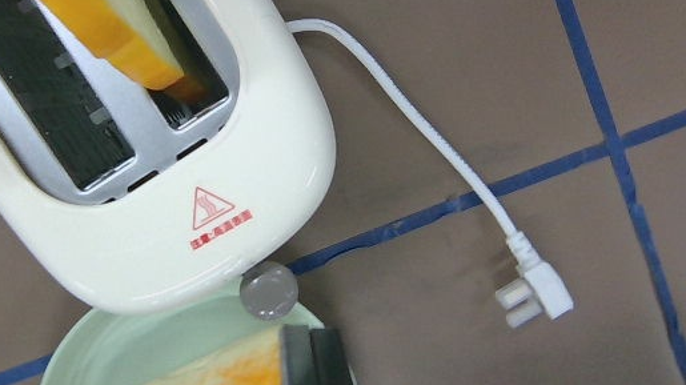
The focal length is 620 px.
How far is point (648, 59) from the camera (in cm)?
38.1
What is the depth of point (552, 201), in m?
0.388
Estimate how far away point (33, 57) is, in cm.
26.2
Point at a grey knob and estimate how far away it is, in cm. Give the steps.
Location: (268, 288)
Edge pixels: (240, 290), (297, 290)
Apparent span = 297 - 240 = 57 px
Real span ≈ 2.3 cm
Depth = focal length × real span / apparent span = 620 × 2.3 / 57 = 25.0 cm
